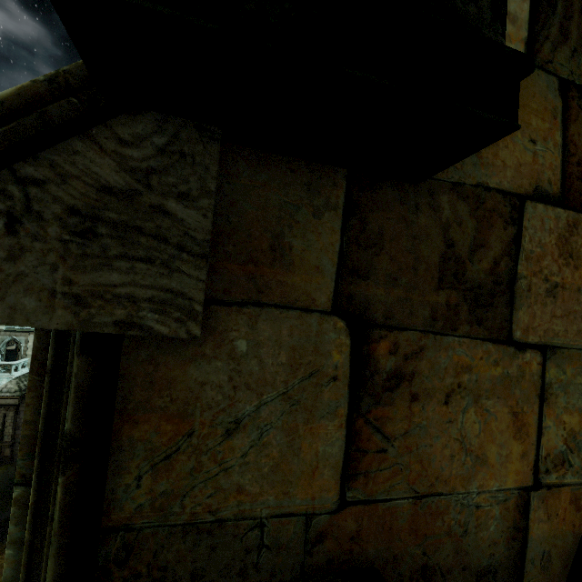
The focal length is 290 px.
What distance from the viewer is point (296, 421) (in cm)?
106

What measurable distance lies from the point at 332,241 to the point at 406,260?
333 mm

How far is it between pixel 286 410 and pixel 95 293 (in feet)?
2.37

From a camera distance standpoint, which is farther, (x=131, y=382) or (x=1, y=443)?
(x=1, y=443)

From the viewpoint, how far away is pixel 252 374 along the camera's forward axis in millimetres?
1021

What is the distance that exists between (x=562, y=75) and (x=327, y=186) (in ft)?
4.74

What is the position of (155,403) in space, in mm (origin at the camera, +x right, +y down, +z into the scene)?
(-435, 362, 938)

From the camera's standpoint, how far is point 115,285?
84 cm

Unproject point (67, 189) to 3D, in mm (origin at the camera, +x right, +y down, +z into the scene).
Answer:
(-623, -283, 812)

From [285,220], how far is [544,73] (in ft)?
5.06

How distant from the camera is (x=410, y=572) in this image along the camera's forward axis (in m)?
1.17

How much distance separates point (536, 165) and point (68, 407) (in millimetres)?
2134

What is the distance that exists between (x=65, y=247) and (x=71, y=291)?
12 cm

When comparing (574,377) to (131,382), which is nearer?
(131,382)

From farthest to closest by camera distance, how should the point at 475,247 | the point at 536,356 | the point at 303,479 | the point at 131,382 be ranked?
the point at 536,356 > the point at 475,247 > the point at 303,479 > the point at 131,382

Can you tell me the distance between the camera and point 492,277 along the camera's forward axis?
1316 mm

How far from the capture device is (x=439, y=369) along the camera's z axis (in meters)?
1.23

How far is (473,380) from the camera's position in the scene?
1276mm

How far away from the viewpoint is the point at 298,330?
42.1 inches

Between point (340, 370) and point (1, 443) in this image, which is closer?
point (340, 370)

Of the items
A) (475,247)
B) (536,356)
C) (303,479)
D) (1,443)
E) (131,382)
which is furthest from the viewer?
(1,443)

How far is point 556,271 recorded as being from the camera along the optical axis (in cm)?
142

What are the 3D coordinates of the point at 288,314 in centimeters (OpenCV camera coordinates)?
(-1, 8, 106)
